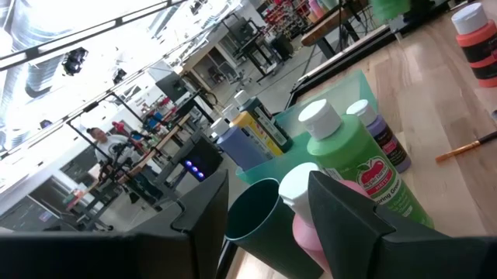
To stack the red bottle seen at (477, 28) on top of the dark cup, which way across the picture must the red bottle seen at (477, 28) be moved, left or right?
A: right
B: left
B

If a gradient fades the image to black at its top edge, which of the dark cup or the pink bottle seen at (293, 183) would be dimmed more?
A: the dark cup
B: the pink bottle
B

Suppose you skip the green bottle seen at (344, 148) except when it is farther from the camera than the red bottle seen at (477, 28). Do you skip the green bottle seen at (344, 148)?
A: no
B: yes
B

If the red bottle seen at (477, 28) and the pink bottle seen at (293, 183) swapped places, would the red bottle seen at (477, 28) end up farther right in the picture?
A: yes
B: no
B

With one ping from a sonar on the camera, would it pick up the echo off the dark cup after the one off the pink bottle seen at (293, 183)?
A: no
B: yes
B

